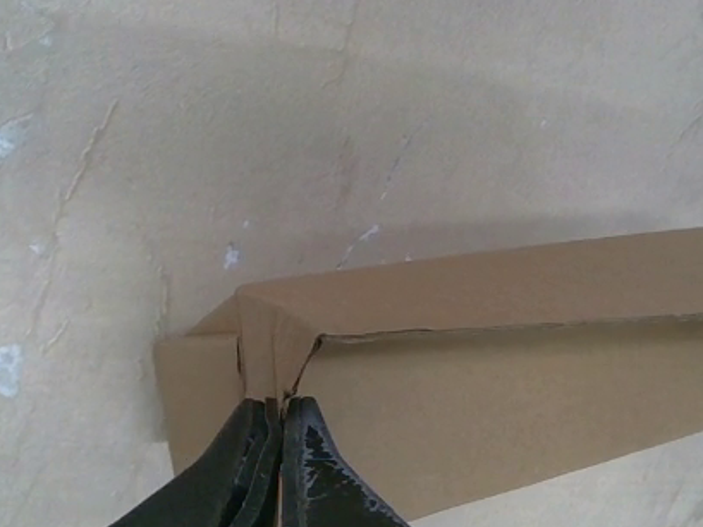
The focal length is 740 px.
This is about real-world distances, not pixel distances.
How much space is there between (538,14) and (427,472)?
197 mm

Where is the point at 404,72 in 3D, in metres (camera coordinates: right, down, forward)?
(0.019, -0.070, 0.276)

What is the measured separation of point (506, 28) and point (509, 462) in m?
0.176

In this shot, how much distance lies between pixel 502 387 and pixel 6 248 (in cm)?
15.8

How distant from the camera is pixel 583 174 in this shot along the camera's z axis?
12.51 inches

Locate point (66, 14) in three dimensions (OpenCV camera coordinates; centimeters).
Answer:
(-8.8, -7.7, 22.7)

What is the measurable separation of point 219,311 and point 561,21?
7.05 inches

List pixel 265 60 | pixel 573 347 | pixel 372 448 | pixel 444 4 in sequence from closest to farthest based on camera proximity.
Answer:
pixel 372 448, pixel 573 347, pixel 265 60, pixel 444 4

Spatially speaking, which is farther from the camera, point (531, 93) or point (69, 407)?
point (531, 93)

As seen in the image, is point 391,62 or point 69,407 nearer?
point 69,407

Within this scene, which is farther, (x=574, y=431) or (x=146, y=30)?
(x=146, y=30)

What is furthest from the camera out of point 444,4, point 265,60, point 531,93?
point 531,93

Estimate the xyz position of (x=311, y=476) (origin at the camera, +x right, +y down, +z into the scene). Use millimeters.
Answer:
(-5, 28, 97)

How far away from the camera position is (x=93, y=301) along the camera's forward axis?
0.244m

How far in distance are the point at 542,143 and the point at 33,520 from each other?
0.788ft

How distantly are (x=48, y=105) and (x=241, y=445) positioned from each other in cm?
16.2

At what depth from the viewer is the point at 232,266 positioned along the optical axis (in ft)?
0.858

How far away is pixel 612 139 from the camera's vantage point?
32.1 centimetres

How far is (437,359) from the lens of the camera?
0.179 metres

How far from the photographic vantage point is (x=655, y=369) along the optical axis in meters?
0.206

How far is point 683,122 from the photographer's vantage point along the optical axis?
1.102 feet

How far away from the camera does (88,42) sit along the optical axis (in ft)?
0.757

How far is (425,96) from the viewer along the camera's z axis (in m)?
0.282
